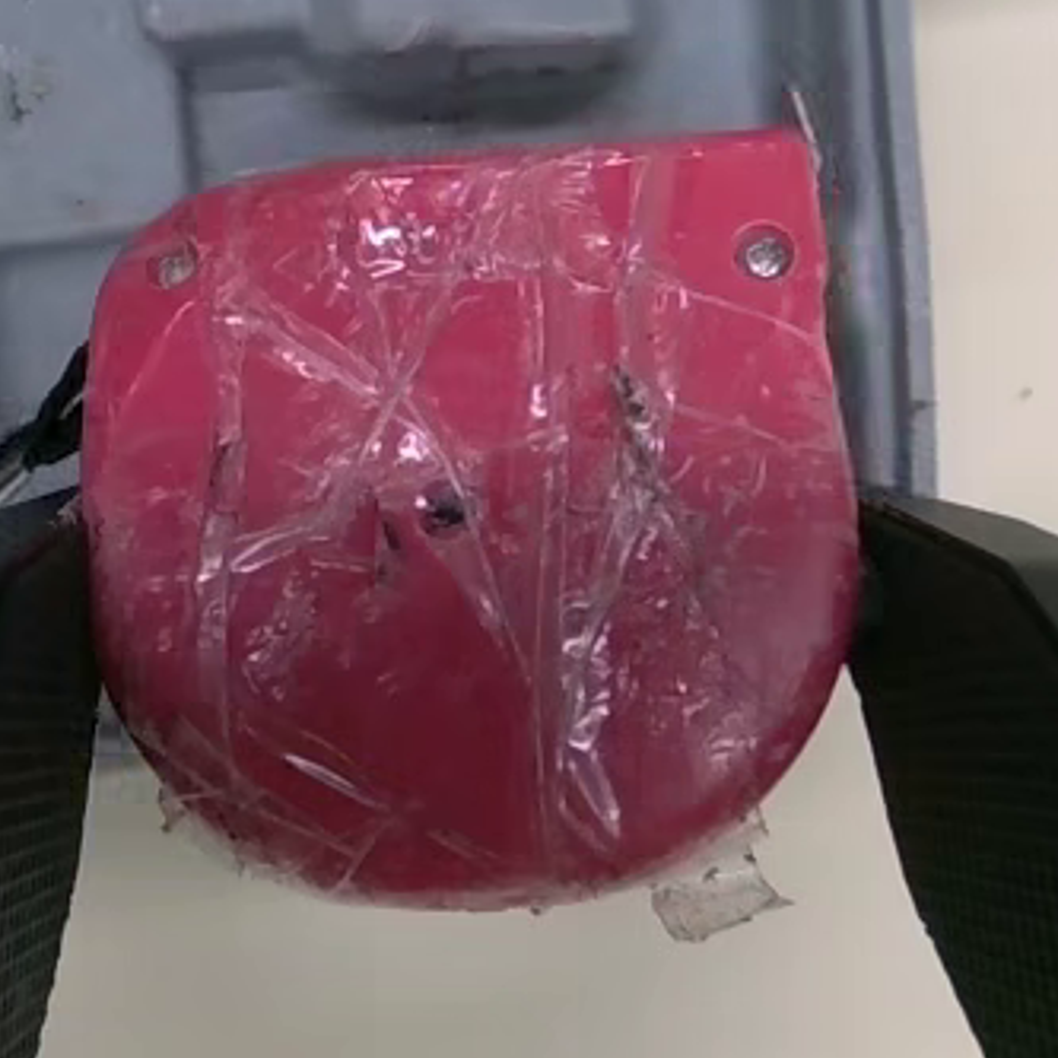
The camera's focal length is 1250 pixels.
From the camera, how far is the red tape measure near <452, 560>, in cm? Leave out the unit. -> 8.7
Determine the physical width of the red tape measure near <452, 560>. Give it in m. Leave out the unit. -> 0.055
